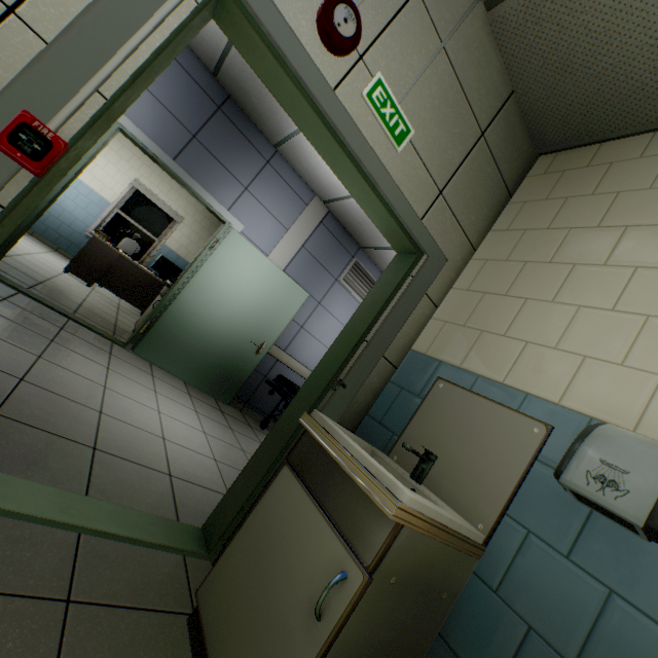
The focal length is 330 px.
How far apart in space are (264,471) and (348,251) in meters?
4.26

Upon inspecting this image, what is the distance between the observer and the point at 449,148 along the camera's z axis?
193cm

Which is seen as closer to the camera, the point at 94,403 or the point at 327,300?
the point at 94,403

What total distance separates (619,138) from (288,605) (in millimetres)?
2908

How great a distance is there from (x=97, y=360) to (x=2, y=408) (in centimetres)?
154

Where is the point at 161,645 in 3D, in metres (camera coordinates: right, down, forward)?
(-0.60, 1.14, 1.19)

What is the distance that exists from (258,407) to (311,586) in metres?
4.37

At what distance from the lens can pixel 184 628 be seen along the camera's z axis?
1.30 meters

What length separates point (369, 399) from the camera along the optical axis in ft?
6.72

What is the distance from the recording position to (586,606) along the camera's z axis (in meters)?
1.03

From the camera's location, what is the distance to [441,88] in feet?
5.94

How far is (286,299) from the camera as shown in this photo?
4863 mm

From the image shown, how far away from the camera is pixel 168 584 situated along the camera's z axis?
144 cm

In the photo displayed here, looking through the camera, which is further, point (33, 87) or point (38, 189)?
point (38, 189)

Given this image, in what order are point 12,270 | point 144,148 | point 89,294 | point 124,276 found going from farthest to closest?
point 124,276 > point 89,294 > point 12,270 > point 144,148

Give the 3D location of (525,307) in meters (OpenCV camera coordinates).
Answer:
(1.05, -0.11, 1.75)

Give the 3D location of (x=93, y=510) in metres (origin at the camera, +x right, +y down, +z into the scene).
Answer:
(-1.07, 0.82, 1.49)

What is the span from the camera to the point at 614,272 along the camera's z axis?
1551 millimetres

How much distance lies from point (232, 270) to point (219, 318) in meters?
0.67

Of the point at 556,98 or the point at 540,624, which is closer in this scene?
the point at 540,624

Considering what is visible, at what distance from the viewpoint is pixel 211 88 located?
3988 mm

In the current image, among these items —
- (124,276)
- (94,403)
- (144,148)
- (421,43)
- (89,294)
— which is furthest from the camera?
(124,276)

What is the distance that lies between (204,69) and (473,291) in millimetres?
4156
